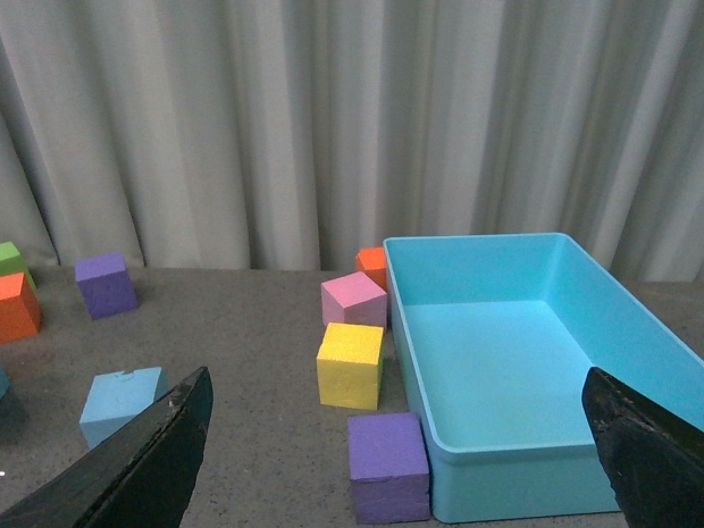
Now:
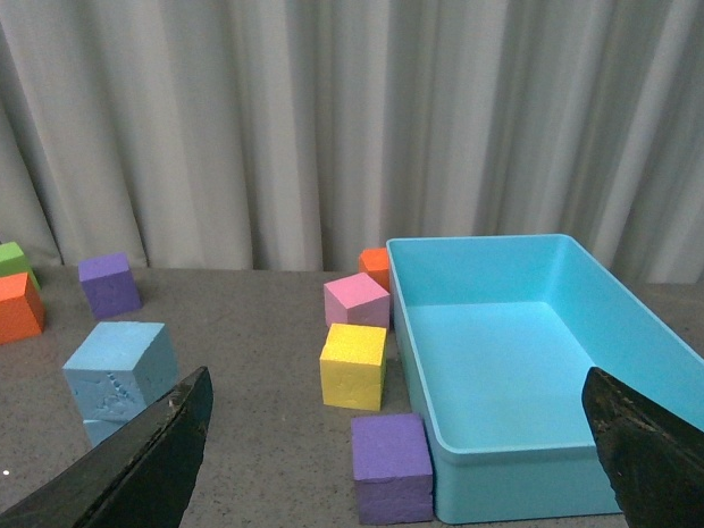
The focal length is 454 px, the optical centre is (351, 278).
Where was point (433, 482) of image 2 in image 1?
[429, 481]
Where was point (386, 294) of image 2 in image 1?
[383, 293]
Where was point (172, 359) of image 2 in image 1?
[168, 358]
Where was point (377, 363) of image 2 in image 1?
[374, 363]
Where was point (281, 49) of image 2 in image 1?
[277, 48]
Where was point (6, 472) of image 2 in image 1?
[1, 473]
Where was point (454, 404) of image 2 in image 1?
[451, 403]
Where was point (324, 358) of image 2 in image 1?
[321, 357]
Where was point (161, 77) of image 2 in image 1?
[158, 76]
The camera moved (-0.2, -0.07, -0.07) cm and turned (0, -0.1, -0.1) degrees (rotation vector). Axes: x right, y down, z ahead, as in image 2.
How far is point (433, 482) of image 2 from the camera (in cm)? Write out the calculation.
Same point in image 1: (429, 481)
Lens distortion: small
With the camera's turn undone = (429, 481) rotated by (0, 0.1, 0.1) degrees = (429, 481)
Disparity in x = 429 - 433 = -4 px, too small to triangulate
Depth ≈ 34.3 cm
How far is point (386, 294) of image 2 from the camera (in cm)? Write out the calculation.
Same point in image 1: (383, 293)
Lens distortion: small
With the camera's turn undone = (383, 293) rotated by (0, 0.1, 0.1) degrees = (384, 293)
Disparity in x = 384 - 386 = -2 px, too small to triangulate
Depth ≈ 53.2 cm
